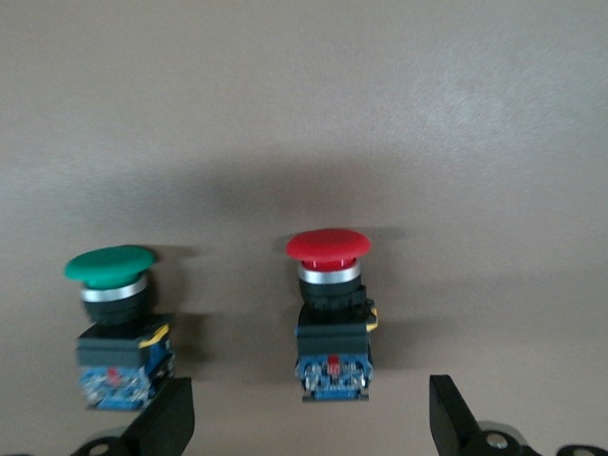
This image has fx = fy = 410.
- how much further does the gripper need to advance to be level with the green-capped button at pixel (110, 266)
Report lengths in inches.
- 1.3 inches
- How far left or right should I steer the arm to line up with the green-capped button at pixel (110, 266) in inches?
- 3.8 inches left
- what correction lines the end effector up with the red cap at pixel (331, 250)? horizontal and vertical
Report lengths in inches.
- 0.3 inches right, 2.0 inches up
- Where is the green-capped button at pixel (110, 266) vertically relative to where my hand is pointing, in the wrist camera image in inches?
- 1.7 inches up
- Give the along-axis distance from the fingertip plane to the red cap at pixel (331, 250). Report lengths in inches.
- 0.9 inches
